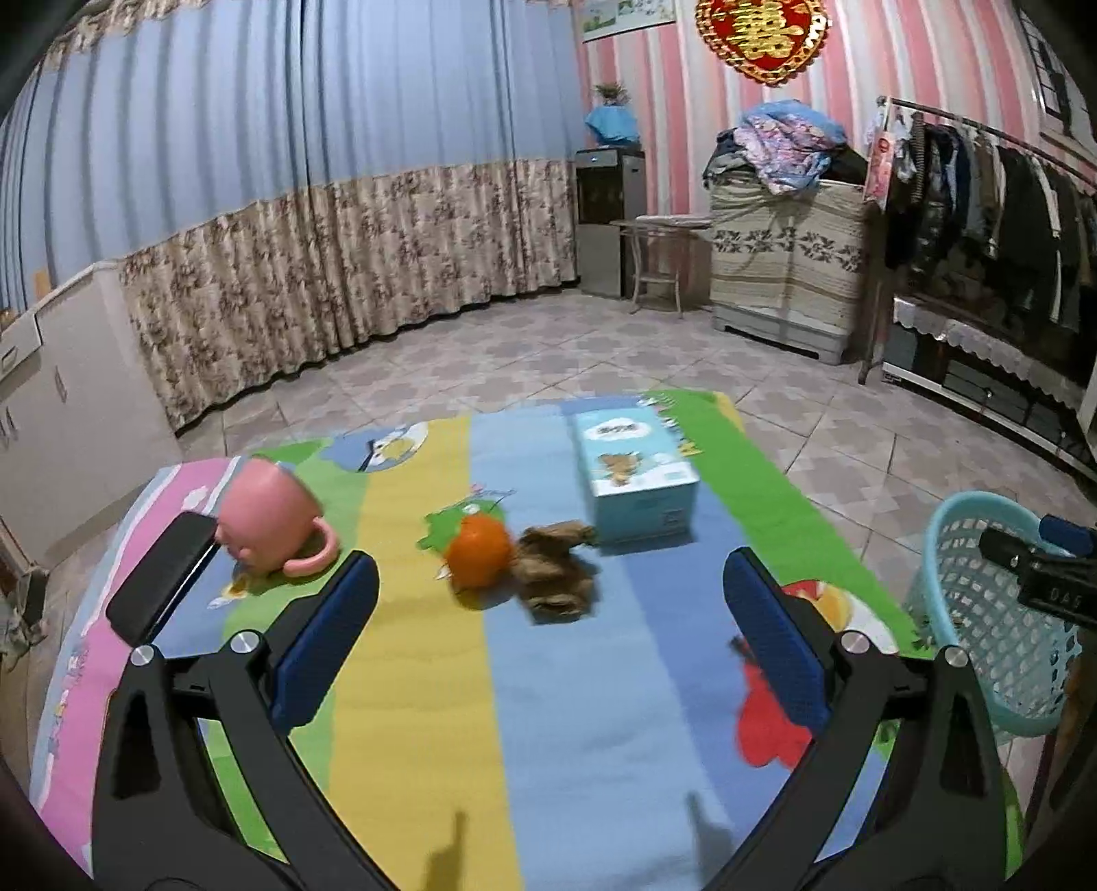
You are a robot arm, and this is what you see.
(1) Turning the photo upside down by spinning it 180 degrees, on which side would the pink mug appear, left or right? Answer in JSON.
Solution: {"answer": "right"}
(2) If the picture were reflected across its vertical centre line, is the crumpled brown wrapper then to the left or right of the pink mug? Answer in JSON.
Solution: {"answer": "left"}
